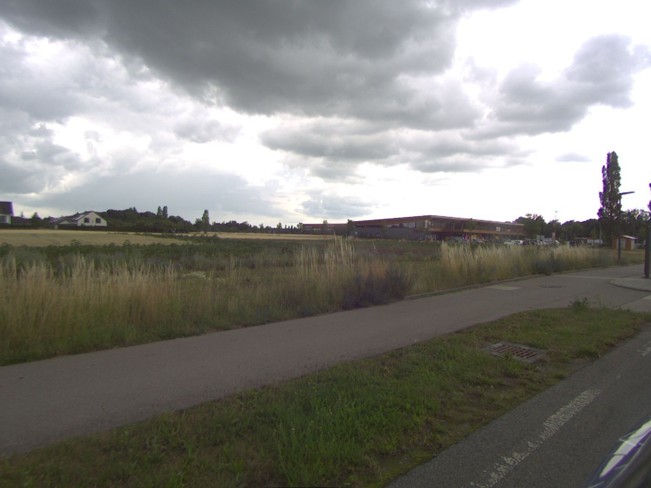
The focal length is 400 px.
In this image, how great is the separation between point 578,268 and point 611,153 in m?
72.9

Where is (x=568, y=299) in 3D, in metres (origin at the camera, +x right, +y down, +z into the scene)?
(5.91, 1.30, 10.15)

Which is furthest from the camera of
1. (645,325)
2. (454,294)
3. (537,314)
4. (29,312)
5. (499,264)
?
(499,264)

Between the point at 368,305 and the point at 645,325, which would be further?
the point at 368,305

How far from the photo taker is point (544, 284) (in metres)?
13.3

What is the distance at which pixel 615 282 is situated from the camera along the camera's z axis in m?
13.5

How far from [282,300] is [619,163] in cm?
8770

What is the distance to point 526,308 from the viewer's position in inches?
345

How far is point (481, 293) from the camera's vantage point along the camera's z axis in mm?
11181

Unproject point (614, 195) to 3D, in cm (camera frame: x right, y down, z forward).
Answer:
(5270, -853, 7606)

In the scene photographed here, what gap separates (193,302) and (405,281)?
18.6ft

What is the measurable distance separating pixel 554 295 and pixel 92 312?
10754 mm

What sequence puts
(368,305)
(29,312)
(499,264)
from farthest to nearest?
1. (499,264)
2. (368,305)
3. (29,312)

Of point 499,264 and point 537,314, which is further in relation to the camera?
point 499,264

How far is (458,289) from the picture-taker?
12.0 metres

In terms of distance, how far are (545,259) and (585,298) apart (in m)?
7.45

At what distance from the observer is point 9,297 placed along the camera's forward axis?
5385 millimetres

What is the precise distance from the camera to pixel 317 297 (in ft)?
30.1

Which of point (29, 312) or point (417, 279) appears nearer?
point (29, 312)

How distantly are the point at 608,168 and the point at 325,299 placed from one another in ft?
286

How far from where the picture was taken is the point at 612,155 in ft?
252

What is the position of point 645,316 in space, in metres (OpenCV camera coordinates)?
(5.90, 1.30, 7.77)

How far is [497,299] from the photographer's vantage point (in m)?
9.99
